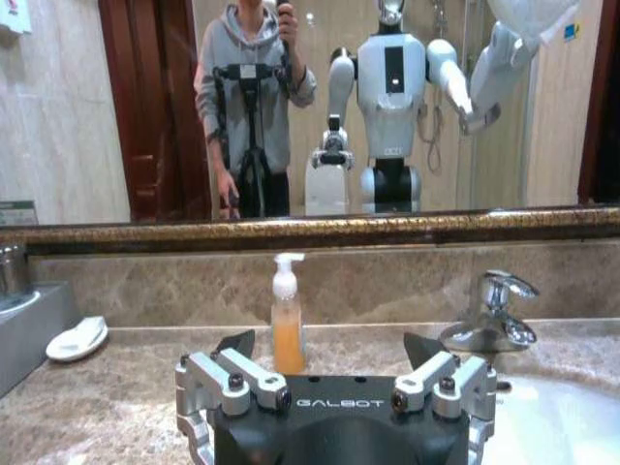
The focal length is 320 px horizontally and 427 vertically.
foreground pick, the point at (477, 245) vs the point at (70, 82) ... The point at (477, 245)
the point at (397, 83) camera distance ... 0.997 meters
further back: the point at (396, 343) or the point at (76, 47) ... The point at (76, 47)
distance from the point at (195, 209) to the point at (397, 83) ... 1.117 meters
